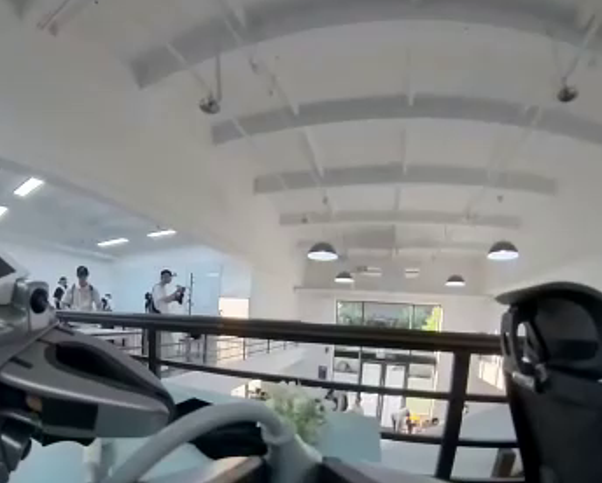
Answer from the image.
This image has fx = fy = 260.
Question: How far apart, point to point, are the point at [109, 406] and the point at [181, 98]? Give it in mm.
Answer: 3997

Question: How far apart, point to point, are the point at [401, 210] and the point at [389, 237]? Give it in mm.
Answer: 709

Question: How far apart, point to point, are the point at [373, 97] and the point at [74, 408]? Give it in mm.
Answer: 4014

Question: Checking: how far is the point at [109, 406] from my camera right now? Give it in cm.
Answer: 9.8

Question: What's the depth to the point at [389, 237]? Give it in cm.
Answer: 605.4

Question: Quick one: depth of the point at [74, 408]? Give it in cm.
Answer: 8.8

